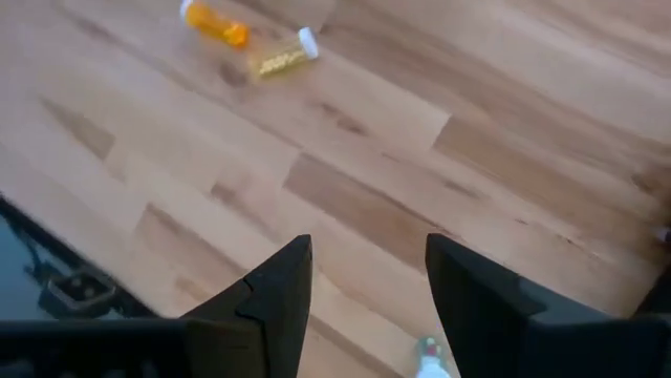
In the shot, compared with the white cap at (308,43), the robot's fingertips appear lower.
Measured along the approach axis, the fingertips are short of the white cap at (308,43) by 230 millimeters.
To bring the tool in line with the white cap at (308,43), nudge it left.
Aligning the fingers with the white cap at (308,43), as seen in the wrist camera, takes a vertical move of 71 millimeters up.
